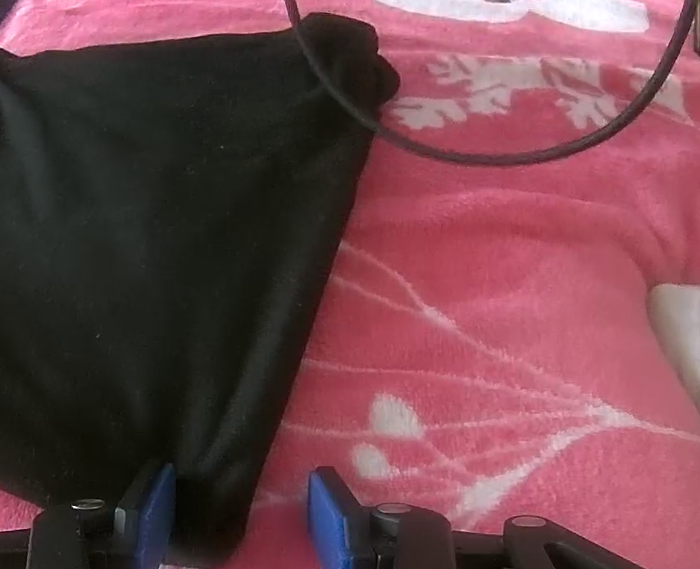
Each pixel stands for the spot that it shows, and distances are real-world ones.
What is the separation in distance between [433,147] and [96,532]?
0.207 meters

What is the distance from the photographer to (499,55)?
0.316m

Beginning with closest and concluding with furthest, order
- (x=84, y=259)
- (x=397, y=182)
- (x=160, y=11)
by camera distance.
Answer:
(x=84, y=259) < (x=397, y=182) < (x=160, y=11)

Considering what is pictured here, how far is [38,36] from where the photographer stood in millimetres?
349

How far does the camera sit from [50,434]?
149 millimetres

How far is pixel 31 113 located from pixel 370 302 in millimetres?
158

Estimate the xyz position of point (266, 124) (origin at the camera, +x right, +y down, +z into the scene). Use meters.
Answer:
(-0.031, -0.063, 0.234)

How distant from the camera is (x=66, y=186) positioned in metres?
0.201

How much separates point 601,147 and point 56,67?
0.253m

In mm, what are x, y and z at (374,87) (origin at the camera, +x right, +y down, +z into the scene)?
(13, -86, 262)

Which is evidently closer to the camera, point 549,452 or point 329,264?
point 549,452

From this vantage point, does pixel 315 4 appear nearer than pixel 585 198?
No

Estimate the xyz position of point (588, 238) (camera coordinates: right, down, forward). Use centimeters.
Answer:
(9.6, -2.0, 23.3)

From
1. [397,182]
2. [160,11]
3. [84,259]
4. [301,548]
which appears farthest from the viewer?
[160,11]

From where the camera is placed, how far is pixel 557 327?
0.202m

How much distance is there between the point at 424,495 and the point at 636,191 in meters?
0.179

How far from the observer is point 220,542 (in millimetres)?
142

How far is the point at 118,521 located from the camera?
100 mm

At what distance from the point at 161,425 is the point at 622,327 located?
16.2 centimetres

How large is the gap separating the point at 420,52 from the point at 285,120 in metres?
0.116

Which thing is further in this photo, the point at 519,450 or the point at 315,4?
the point at 315,4

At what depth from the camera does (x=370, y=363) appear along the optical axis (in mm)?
185

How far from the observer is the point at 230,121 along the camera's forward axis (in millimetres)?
231
